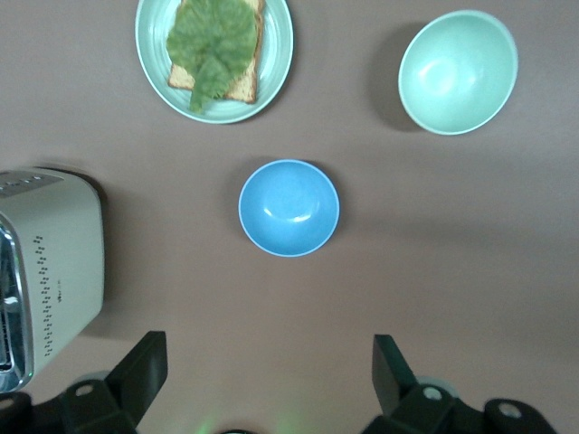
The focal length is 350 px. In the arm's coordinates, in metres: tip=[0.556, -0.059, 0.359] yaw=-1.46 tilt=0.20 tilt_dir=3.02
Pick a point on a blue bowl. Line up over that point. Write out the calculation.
Blue bowl: at (288, 199)
Going straight down, the gripper lands at: (296, 195)
Error right in the picture ≈ -0.013 m
Error up in the picture ≈ -0.006 m
Picture right, in the arm's axes = (cos(yaw), sin(yaw)) = (cos(-1.46), sin(-1.46)) = (0.111, -0.994)
Picture up, in the arm's axes = (-sin(yaw), cos(yaw)) = (0.994, 0.111)
Move = error right × picture right + error up × picture up = -0.013 × (0.111, -0.994) + (-0.006) × (0.994, 0.111) = (-0.007, 0.012) m
Goal = tip + move = (0.556, -0.059) + (-0.007, 0.012) = (0.549, -0.047) m
Length of the move = √((-0.007)² + 0.012²) = 0.014 m
Lined up already (within 0.02 m)? 0.014 < 0.02, so yes
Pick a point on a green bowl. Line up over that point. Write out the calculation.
Green bowl: at (459, 67)
Going straight down, the gripper lands at: (296, 195)
Error right in the picture ≈ 0.210 m
Error up in the picture ≈ 0.167 m
Picture right, in the arm's axes = (cos(yaw), sin(yaw)) = (cos(-1.46), sin(-1.46)) = (0.111, -0.994)
Picture up, in the arm's axes = (-sin(yaw), cos(yaw)) = (0.994, 0.111)
Move = error right × picture right + error up × picture up = 0.210 × (0.111, -0.994) + 0.167 × (0.994, 0.111) = (0.189, -0.190) m
Goal = tip + move = (0.556, -0.059) + (0.189, -0.190) = (0.745, -0.249) m
Length of the move = √(0.189² + (-0.190)²) = 0.268 m
Lined up already (within 0.02 m)? 0.268 ≥ 0.02, so no
